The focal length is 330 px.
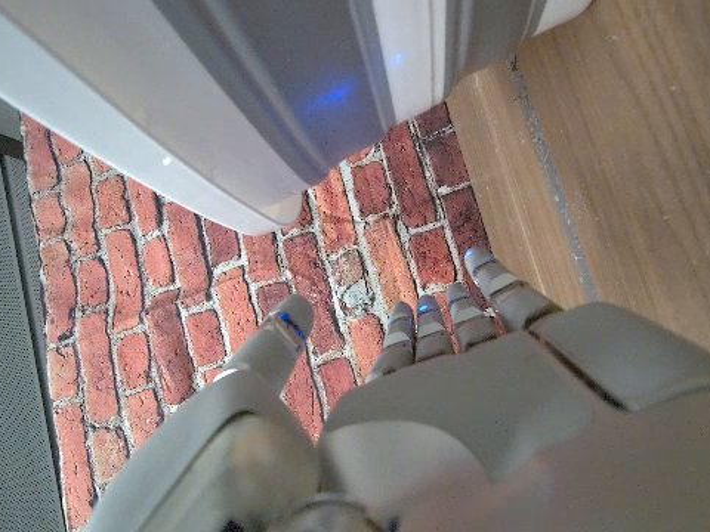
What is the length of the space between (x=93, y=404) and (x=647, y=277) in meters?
0.79

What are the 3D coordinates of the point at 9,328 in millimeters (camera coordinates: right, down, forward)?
(-1225, 209, 1281)

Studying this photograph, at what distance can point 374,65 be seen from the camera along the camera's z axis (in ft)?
0.44

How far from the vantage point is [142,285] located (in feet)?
2.10

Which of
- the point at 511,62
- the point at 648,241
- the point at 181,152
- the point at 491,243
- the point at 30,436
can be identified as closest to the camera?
the point at 181,152

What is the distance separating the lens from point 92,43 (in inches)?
3.36

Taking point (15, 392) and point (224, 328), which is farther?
point (15, 392)

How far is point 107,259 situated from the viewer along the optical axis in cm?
66.6

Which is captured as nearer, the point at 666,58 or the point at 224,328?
the point at 666,58

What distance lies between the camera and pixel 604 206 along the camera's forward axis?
19.1 cm

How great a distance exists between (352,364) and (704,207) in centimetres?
47.8

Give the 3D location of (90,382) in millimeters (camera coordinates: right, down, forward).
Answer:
(-465, 191, 623)

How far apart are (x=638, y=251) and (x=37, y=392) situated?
1765mm

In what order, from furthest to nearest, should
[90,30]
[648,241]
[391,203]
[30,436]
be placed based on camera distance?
[30,436] > [391,203] > [648,241] > [90,30]

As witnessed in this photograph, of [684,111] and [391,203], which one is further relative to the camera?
[391,203]

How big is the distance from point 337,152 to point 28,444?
1658 mm

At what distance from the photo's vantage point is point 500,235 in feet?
1.42

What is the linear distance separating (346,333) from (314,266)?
0.12 metres

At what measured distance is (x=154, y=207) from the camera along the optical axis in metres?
0.66

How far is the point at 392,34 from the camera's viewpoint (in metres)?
0.12

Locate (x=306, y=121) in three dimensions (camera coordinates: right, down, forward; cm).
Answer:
(-1.9, -5.4, 13.9)

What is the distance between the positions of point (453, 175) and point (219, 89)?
0.48 meters

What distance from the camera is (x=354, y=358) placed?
54.5 centimetres
